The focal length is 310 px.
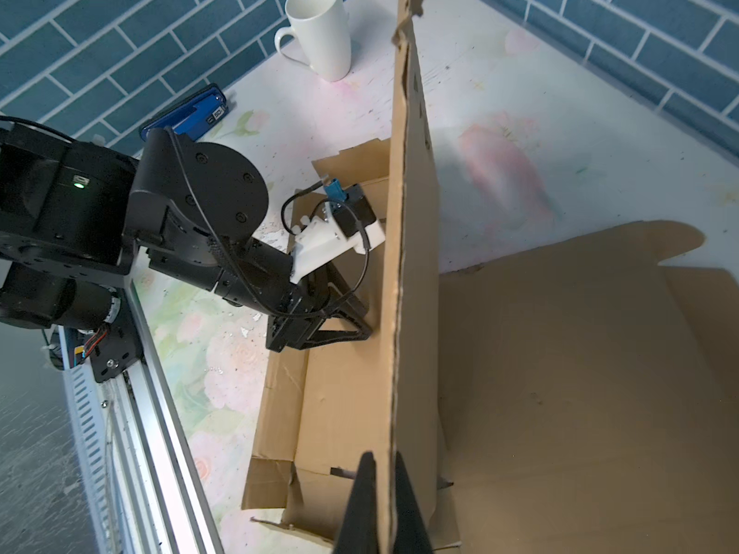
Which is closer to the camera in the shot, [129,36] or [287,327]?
[287,327]

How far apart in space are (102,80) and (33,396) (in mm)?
475

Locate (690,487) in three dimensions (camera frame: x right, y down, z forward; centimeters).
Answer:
(29.1, 17.8, 26.6)

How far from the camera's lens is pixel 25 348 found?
1.622 ft

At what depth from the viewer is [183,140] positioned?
186 millimetres

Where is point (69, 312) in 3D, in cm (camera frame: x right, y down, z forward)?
(-38.8, 4.4, 41.4)

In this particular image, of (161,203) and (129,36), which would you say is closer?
(161,203)

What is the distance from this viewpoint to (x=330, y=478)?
1.060ft

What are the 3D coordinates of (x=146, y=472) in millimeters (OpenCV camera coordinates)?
(-276, 227, 385)

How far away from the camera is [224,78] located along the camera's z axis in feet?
2.10

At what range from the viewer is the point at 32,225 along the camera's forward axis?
0.19 meters

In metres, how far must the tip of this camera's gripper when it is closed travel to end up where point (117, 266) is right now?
0.22

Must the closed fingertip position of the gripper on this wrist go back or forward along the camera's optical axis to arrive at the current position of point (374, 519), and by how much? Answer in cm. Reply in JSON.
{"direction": "back", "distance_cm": 2.5}

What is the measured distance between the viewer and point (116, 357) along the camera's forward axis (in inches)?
17.36

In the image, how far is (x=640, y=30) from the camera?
15.63 inches

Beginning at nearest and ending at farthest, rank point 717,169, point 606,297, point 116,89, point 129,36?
point 606,297 < point 717,169 < point 129,36 < point 116,89

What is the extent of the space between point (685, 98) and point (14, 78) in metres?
0.93

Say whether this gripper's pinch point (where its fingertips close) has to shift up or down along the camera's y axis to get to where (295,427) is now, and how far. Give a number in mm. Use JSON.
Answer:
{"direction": "down", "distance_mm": 108}

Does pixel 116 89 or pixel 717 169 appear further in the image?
pixel 116 89

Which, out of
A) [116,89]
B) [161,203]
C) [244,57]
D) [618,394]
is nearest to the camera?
[161,203]

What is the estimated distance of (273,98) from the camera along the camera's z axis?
565 millimetres

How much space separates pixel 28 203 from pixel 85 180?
30 millimetres

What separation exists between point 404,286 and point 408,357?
2.1 cm

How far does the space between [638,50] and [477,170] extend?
0.816 feet

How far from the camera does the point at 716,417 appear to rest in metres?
0.28

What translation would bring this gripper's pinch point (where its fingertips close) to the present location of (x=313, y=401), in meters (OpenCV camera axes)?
(-0.065, 0.083, 0.269)

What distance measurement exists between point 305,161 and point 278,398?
0.33 m
